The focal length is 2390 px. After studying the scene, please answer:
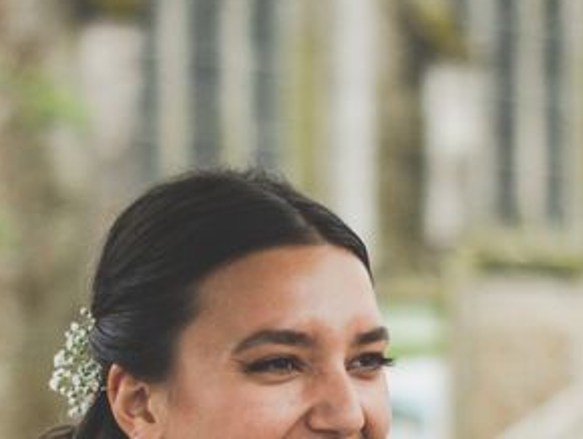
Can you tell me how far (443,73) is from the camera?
26.9 meters

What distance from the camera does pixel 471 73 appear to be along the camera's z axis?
2710cm

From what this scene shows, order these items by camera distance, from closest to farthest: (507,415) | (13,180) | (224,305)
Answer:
(224,305) < (13,180) < (507,415)

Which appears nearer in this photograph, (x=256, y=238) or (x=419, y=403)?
(x=256, y=238)

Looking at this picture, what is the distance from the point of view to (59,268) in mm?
23873

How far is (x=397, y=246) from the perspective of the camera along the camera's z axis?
1065 inches

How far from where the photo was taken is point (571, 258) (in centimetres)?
2866

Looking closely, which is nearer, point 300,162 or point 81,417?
point 81,417

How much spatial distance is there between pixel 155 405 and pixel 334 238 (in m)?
0.34

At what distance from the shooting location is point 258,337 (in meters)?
3.20

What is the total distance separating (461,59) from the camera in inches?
1062

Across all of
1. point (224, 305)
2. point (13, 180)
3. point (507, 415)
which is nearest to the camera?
point (224, 305)

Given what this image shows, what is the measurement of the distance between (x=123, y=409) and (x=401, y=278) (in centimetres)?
2362

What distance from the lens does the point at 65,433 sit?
3.54m

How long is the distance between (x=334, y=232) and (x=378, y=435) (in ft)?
0.95

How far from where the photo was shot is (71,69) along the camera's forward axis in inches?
933

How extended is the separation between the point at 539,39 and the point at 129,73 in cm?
677

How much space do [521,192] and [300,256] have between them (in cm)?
2519

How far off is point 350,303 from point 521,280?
24971mm

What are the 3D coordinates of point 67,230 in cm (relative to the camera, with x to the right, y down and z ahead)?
(-223, 11, 2386)

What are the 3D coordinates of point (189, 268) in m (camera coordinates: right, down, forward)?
(-0.14, 0.07, 3.28)

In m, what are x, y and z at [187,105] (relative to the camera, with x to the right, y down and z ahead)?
(-1.08, -1.19, 24.99)
